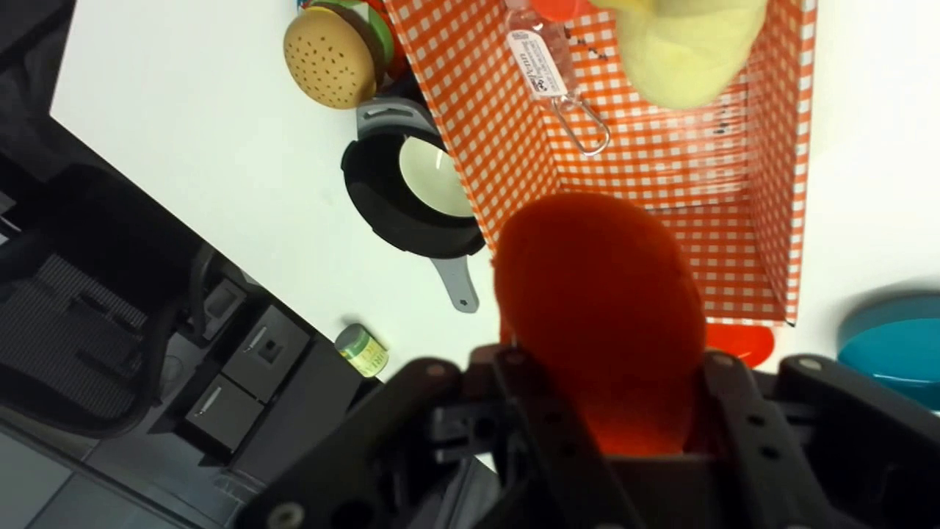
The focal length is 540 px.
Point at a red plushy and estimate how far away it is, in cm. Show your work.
Position in the image: (598, 309)
Opposite edges: (503, 334), (704, 315)
Apparent size = √((704 − 503)² + (334 − 315)²) = 202 px
Physical size ≈ 5.0 cm
Depth = focal length × physical size ÷ apparent size = 540 × 5.0 ÷ 202 = 13.4 cm
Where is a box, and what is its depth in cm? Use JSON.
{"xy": [723, 264], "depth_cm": 35.9}
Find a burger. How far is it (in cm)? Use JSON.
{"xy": [330, 58], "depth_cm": 34.5}
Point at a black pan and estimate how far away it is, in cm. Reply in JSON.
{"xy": [396, 213], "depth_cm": 42.4}
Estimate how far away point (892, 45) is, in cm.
29.2
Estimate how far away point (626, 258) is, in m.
0.14
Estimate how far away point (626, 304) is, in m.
0.13
